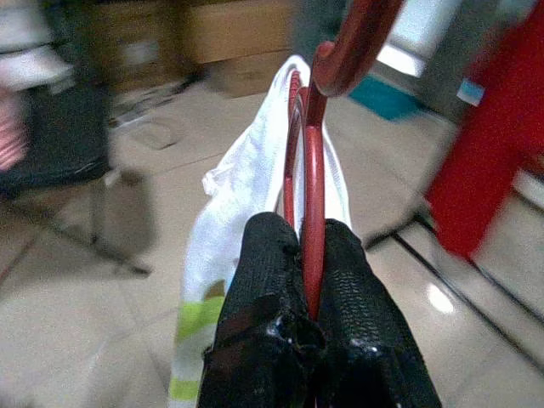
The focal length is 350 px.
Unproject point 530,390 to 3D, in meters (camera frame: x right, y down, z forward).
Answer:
(0.605, 0.446, 0.809)

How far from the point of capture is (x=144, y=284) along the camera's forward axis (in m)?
0.92

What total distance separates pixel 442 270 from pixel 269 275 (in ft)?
3.58

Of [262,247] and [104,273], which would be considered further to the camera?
[104,273]

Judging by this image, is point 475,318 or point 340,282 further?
point 475,318

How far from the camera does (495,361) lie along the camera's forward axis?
843mm

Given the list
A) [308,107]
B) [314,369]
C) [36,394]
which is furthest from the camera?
[36,394]

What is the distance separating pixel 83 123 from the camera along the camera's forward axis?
84.5 centimetres

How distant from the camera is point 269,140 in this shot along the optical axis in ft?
0.50

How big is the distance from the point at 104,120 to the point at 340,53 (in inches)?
36.88

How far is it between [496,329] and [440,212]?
13.39 inches

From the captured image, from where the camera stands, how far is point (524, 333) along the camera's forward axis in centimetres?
89.6

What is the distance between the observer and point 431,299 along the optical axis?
0.94 meters

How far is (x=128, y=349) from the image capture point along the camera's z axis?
0.82 metres

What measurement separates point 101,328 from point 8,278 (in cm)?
31.4

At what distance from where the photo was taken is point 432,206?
3.072 ft

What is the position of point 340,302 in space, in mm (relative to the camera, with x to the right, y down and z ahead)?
(12, 18, 61)
